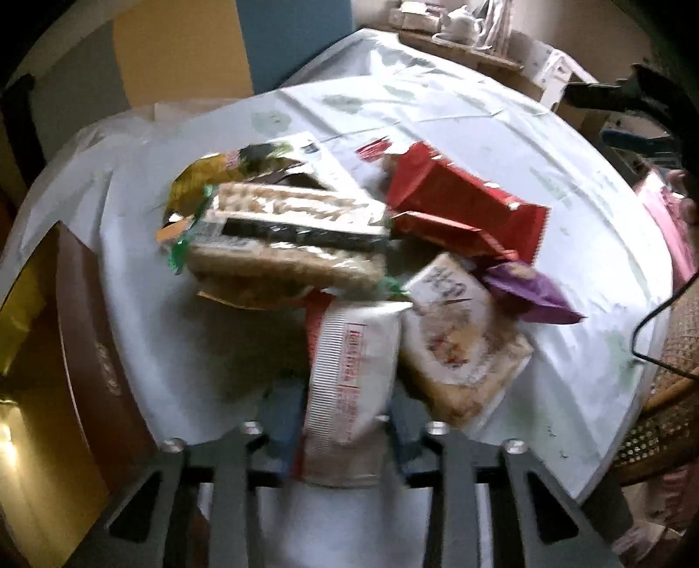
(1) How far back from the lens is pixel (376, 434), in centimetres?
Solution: Somewhere near 9.3 centimetres.
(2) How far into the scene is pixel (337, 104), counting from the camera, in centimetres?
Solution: Pixel (337, 104) sits about 24.2 centimetres away.
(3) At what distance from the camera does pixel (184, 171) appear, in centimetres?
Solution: Depth: 14.4 centimetres.
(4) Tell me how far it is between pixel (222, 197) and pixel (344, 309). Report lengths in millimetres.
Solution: They're about 76 millimetres apart.
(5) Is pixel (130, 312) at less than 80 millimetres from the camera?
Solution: no
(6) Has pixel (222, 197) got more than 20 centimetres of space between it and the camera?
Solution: no
